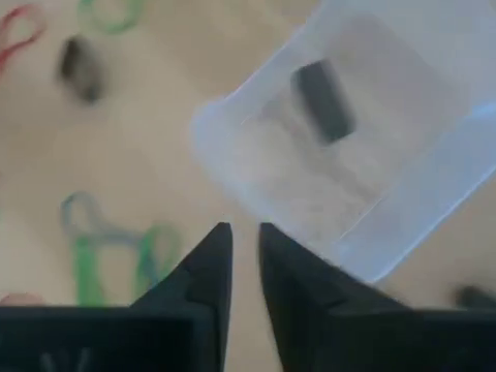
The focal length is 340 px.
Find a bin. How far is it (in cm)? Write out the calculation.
Position in the image: (373, 134)
Opposite edges: (309, 19), (472, 191)
Size in the image = sqrt((472 - 309)**2 + (191 - 19)**2) = 237 px
Physical size ~ 18.4 cm
Depth = focal length * physical size / size in the image = 340 * 18.4 / 237 = 26.4 cm
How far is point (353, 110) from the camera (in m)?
0.26
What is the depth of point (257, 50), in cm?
27.9
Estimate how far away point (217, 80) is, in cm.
28.2
